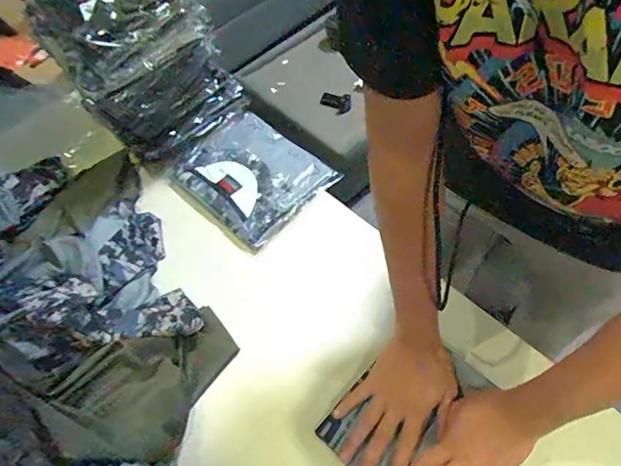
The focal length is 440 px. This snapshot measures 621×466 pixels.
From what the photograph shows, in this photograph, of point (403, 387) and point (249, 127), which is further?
point (249, 127)

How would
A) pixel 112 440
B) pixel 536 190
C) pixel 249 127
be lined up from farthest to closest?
pixel 249 127 → pixel 112 440 → pixel 536 190

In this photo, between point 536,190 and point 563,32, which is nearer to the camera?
point 563,32

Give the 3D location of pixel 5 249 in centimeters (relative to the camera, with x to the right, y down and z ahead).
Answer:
(-45.1, 2.5, 69.9)

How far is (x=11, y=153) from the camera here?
3.149ft

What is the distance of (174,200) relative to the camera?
0.789 metres

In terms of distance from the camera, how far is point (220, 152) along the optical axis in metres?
0.792

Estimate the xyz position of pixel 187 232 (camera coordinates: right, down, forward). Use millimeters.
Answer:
(-203, -1, 756)

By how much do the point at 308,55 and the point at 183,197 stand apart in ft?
3.456

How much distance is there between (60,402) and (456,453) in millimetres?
444

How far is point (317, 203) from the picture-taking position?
2.504 feet

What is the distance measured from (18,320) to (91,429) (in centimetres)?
17.6

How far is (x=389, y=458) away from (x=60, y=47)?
0.727 meters

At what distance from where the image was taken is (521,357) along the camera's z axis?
1.853 feet

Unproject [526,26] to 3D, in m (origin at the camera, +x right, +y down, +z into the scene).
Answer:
(0.133, -0.127, 0.263)

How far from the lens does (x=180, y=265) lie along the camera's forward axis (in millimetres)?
719

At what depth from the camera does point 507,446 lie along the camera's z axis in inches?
18.39

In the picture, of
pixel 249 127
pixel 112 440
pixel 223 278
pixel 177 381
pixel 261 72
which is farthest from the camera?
pixel 261 72

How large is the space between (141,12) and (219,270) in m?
0.388

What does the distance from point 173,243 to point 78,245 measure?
0.431 ft

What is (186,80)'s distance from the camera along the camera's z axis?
2.424 ft

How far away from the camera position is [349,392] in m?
0.566

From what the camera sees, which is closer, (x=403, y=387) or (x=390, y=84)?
(x=390, y=84)
